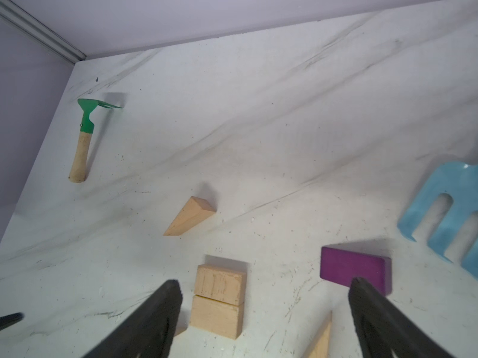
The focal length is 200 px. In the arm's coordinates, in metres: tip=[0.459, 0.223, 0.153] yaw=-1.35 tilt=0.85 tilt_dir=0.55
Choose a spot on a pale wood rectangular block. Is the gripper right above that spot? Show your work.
Pale wood rectangular block: pixel (221, 284)
Spot straight below the gripper: (306, 268)
Error right in the image ≈ -0.095 m
Error up in the image ≈ -0.018 m
Image right, in the arm's axes = (cos(yaw), sin(yaw)) = (cos(-1.35), sin(-1.35)) = (0.219, -0.976)
Image up, in the arm's axes = (-sin(yaw), cos(yaw)) = (0.976, 0.219)
Move = error right × image right + error up × image up = -0.095 × (0.219, -0.976) + (-0.018) × (0.976, 0.219) = (-0.038, 0.089) m
Goal = tip + move = (0.459, 0.223) + (-0.038, 0.089) = (0.421, 0.312) m
Distance to move = √((-0.038)² + 0.089²) = 0.097 m
Lined up (within 0.02 m)? 0.097 ≥ 0.02, so no
